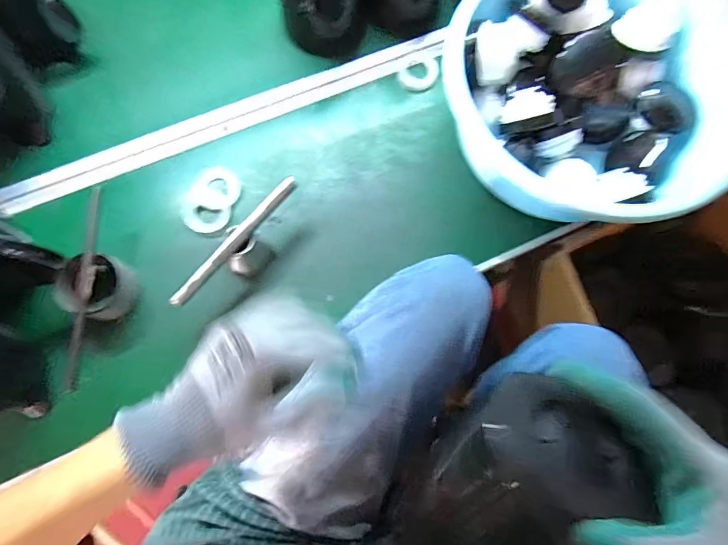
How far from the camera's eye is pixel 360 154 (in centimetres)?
59.5

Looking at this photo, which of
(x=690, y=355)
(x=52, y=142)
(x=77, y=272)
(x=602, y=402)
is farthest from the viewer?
(x=690, y=355)

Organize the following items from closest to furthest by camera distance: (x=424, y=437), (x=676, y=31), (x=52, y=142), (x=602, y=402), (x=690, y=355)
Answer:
(x=602, y=402)
(x=424, y=437)
(x=676, y=31)
(x=52, y=142)
(x=690, y=355)

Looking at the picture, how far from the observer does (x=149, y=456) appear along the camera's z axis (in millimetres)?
265

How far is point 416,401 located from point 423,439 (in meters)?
0.048

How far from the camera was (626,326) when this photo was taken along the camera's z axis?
2.646 ft

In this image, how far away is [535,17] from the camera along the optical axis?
53.0 centimetres

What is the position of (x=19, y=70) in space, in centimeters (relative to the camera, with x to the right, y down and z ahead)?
(-46.9, -27.5, 55.6)

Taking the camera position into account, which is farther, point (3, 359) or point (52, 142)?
point (52, 142)

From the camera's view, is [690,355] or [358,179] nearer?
[358,179]

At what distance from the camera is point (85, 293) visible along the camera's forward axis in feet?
1.542

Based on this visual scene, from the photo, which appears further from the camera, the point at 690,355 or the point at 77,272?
the point at 690,355

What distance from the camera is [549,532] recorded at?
0.872 ft

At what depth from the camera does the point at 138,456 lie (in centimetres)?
26.4

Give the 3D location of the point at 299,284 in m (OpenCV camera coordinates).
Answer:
(-0.088, 0.016, 0.559)

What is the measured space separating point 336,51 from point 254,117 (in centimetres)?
17.5

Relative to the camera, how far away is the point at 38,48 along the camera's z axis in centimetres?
57.0

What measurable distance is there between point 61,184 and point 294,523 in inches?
20.73

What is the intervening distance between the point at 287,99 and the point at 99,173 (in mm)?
282

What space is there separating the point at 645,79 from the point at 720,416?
57.8cm

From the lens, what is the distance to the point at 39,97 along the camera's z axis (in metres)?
0.585

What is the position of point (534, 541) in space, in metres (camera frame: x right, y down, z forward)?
(0.114, 0.180, 0.273)

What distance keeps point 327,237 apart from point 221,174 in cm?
17.4
